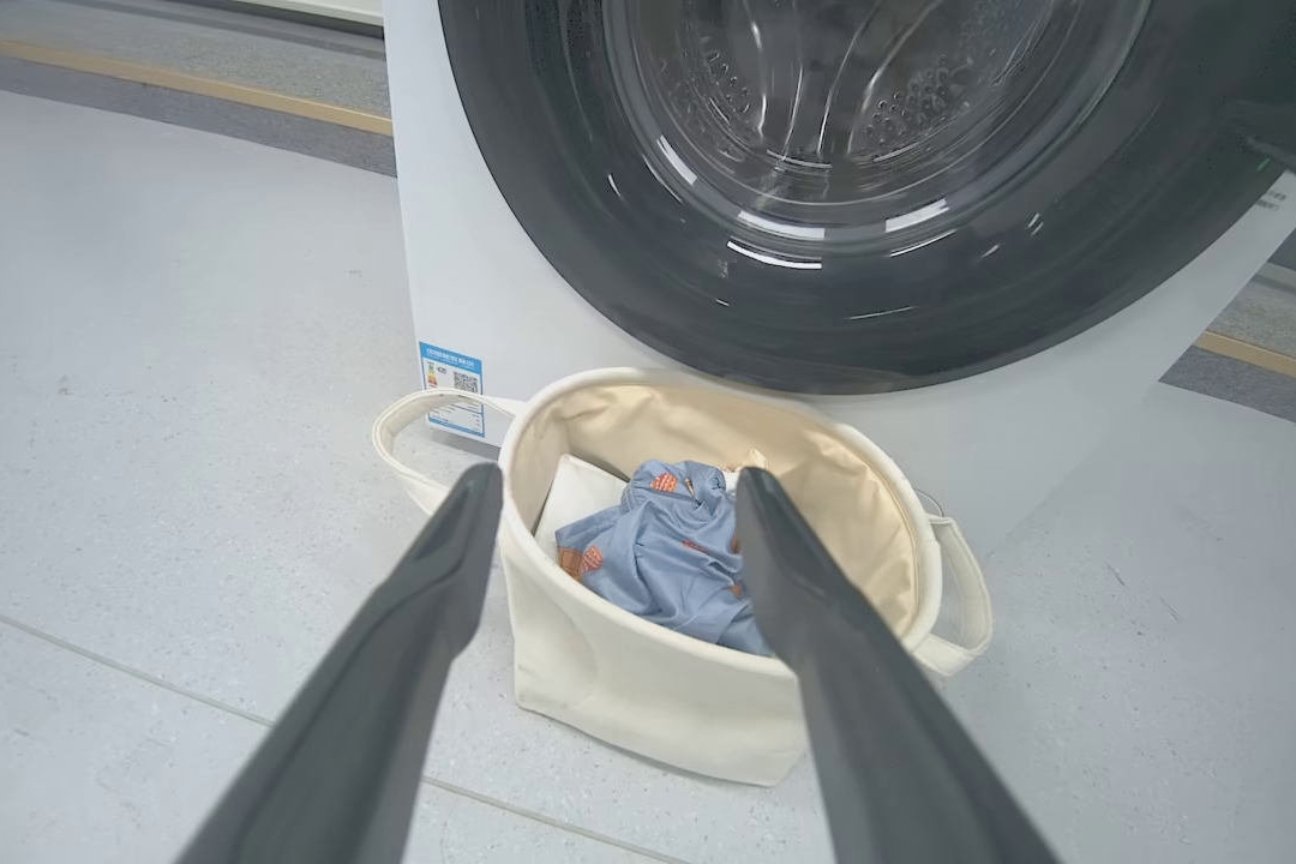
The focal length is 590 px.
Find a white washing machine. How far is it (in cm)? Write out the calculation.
Location: (910, 211)
Endpoints: (409, 275), (1251, 275)
Size in the image = 1251 - 409 = 842 px
True size: about 62.1 cm
Depth = focal length * true size / size in the image = 590 * 62.1 / 842 = 43.5 cm
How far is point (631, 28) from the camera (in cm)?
37.8
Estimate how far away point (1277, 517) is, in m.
0.803
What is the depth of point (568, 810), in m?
0.445
